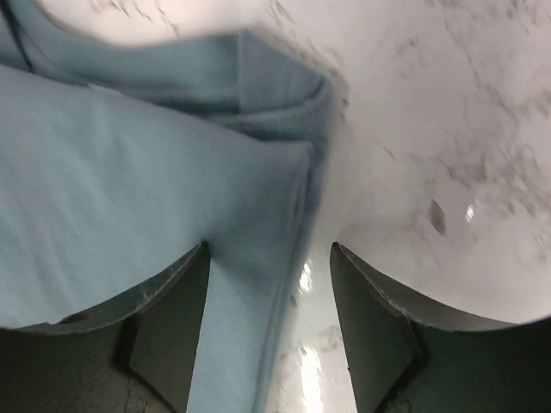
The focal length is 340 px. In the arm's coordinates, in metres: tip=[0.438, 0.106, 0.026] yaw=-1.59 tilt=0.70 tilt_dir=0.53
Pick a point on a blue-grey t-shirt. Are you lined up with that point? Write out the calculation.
Blue-grey t-shirt: at (113, 190)
Spot straight below the gripper: (269, 254)
Error right in the image ≈ -0.079 m
Error up in the image ≈ 0.023 m
Image right, in the arm's axes = (cos(yaw), sin(yaw)) = (cos(-1.59), sin(-1.59)) = (-0.019, -1.000)
Image up, in the arm's axes = (-sin(yaw), cos(yaw)) = (1.000, -0.019)
Move = error right × image right + error up × image up = -0.079 × (-0.019, -1.000) + 0.023 × (1.000, -0.019) = (0.025, 0.079) m
New position = tip + move = (0.438, 0.106) + (0.025, 0.079) = (0.463, 0.185) m
Distance to move = √(0.025² + 0.079²) = 0.083 m
Lined up (within 0.02 m)? 0.083 ≥ 0.02, so no
